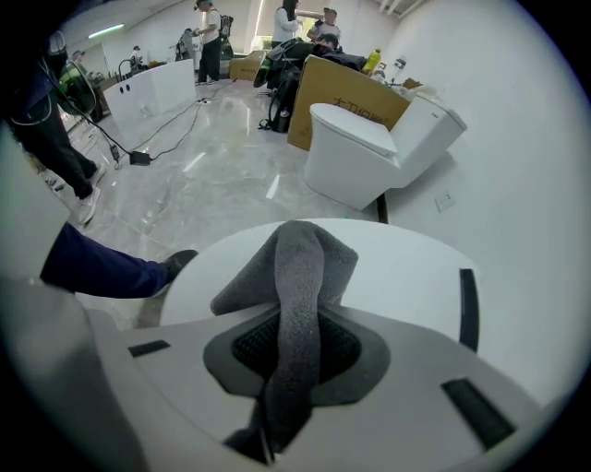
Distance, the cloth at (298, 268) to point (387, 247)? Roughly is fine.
15 centimetres.
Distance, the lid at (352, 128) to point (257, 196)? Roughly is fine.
55 centimetres.
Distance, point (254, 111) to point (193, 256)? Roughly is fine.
153 centimetres.
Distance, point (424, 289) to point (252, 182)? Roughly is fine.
82 centimetres.
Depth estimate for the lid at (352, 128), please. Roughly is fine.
47 centimetres.
